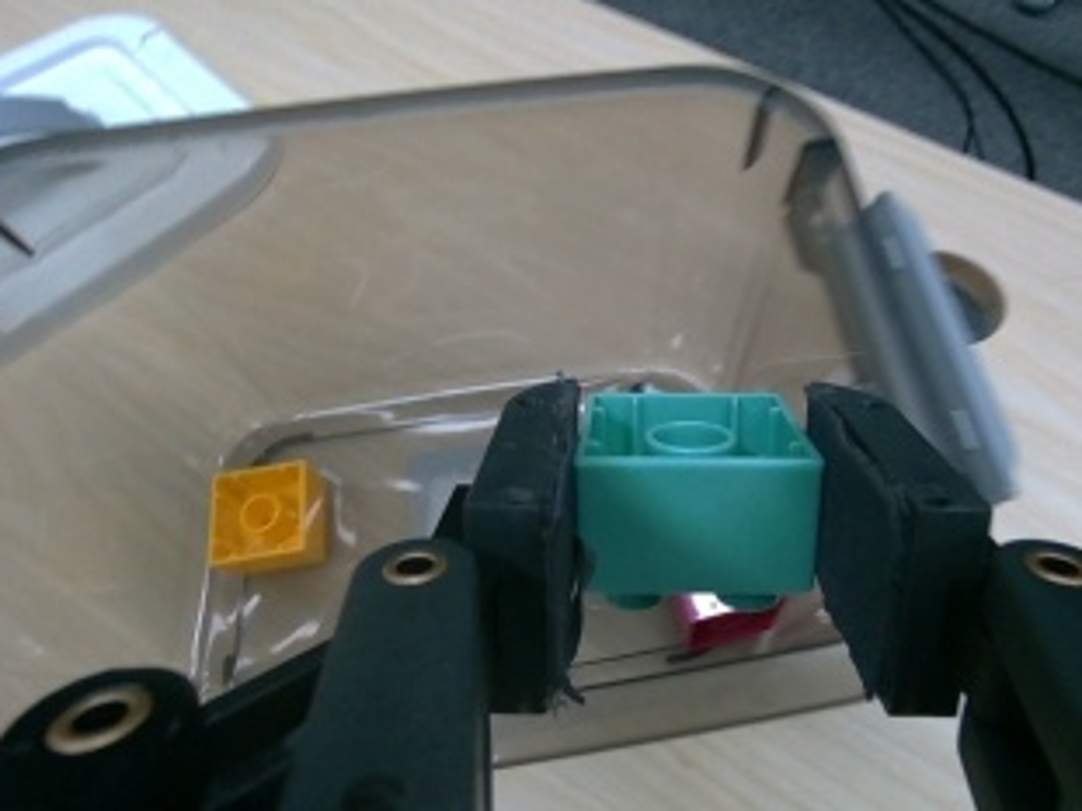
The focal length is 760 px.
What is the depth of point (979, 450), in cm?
17.2
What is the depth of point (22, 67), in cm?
39.1
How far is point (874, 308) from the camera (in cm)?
17.2
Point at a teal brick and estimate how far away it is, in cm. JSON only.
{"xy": [694, 520], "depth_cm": 9.0}
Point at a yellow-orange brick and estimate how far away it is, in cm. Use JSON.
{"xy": [266, 513], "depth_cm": 26.0}
